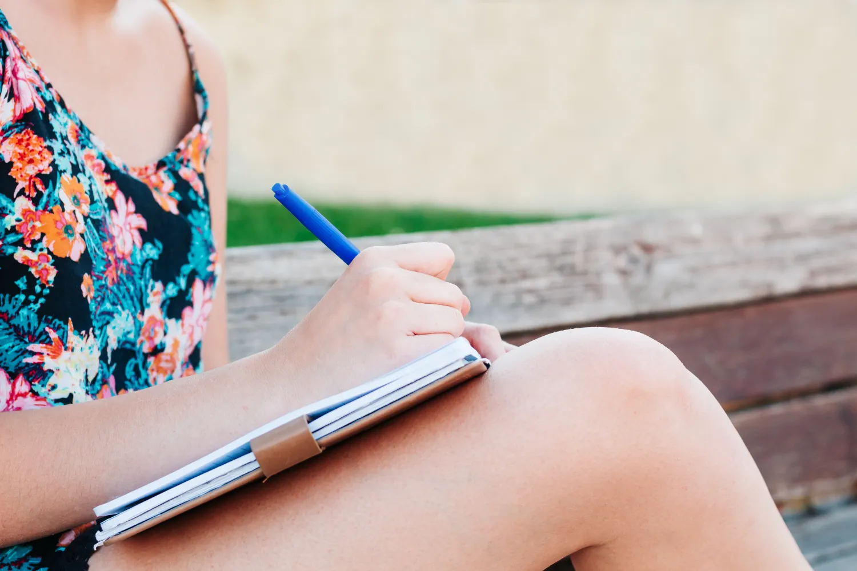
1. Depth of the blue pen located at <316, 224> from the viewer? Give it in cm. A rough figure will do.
That's 64 centimeters.
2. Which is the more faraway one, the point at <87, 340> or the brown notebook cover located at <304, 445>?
The point at <87, 340>, it's more distant.
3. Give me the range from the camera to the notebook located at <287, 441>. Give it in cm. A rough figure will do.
Its depth is about 50 centimeters.
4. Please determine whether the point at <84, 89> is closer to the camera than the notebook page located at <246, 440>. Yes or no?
no
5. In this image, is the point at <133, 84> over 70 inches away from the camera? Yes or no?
no
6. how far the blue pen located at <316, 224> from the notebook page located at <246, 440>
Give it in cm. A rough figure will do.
It comes to 17 centimeters.
